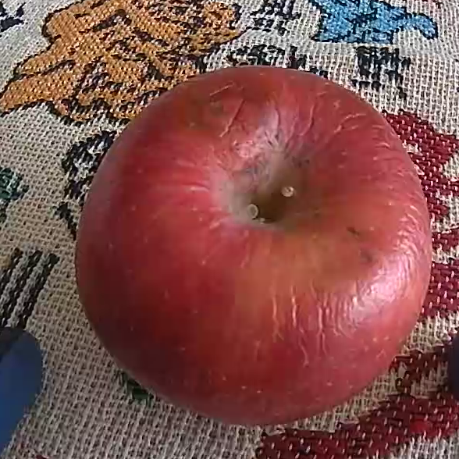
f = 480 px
(1) Does a 0.1 meters opening suffice to grasp the red apple at column 254, row 246 across its width? Return a boolean.
Solution: True
